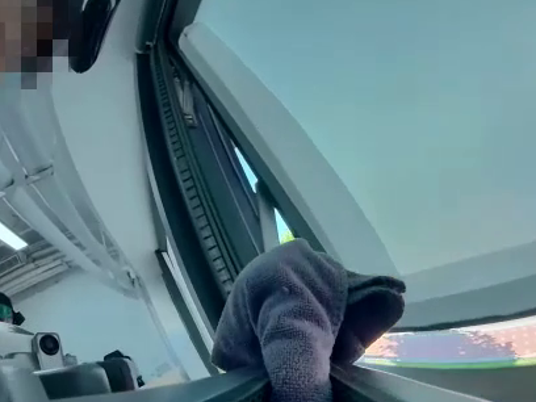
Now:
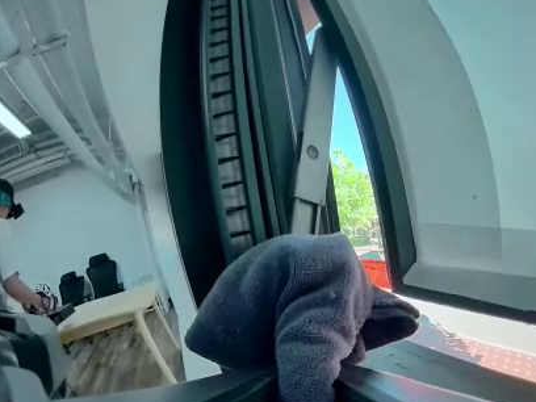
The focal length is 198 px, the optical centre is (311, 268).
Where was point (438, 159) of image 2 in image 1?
[351, 246]
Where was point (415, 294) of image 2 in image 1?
hidden
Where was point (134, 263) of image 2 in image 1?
[148, 355]
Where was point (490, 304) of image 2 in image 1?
[406, 325]
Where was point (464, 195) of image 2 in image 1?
[373, 263]
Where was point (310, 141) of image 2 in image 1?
hidden
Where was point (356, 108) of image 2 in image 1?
[294, 233]
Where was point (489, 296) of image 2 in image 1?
[405, 320]
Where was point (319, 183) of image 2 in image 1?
hidden
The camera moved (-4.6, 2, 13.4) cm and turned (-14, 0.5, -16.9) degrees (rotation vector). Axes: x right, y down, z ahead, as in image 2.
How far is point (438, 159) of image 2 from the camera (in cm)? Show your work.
Same point in image 1: (351, 246)
Lens distortion: too large to triangulate
Depth by eye ≈ 16.2 cm
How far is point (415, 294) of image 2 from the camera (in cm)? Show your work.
Same point in image 1: hidden, so can't triangulate
Depth by eye ≈ 19.7 cm
